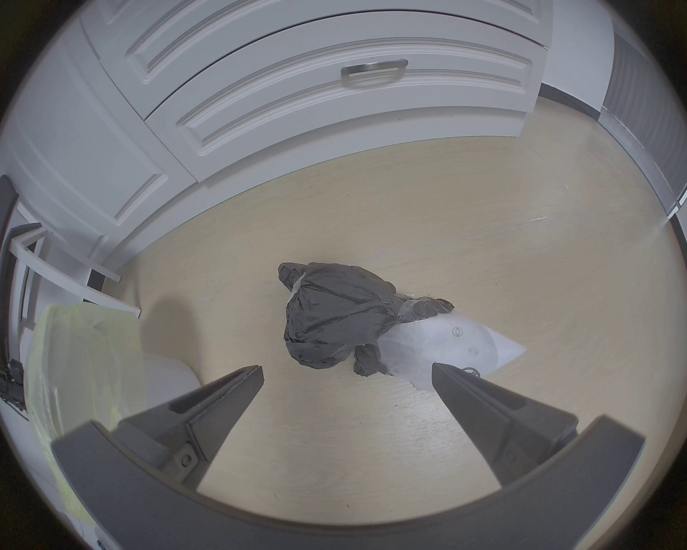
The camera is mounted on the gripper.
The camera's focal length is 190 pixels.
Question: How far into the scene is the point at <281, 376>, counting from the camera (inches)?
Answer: About 8.5 in.

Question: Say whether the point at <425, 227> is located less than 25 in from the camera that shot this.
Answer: Yes.

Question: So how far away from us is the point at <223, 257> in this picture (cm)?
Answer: About 32.1 cm.

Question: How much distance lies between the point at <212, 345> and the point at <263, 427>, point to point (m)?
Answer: About 0.153 m.

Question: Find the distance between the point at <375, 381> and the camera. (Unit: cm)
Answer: About 19.2 cm.

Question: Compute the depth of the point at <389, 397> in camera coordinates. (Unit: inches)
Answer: About 7.2 in.

